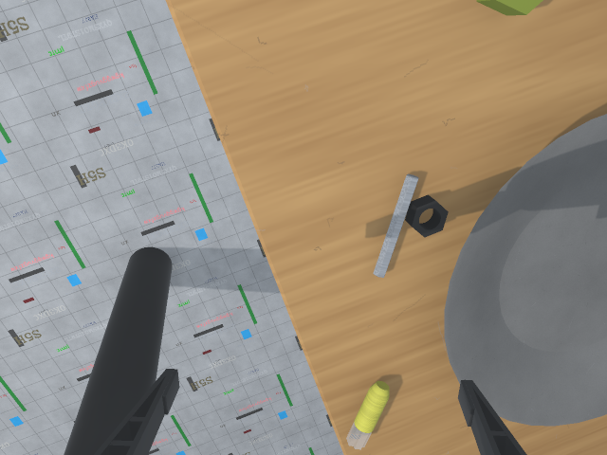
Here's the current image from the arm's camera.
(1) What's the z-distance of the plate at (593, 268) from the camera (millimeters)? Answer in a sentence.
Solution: I'd say 304 millimeters.
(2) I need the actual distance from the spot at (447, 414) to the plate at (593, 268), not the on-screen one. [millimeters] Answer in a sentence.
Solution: I'd say 140 millimeters.
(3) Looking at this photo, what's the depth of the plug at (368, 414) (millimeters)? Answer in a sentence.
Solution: That's 305 millimeters.
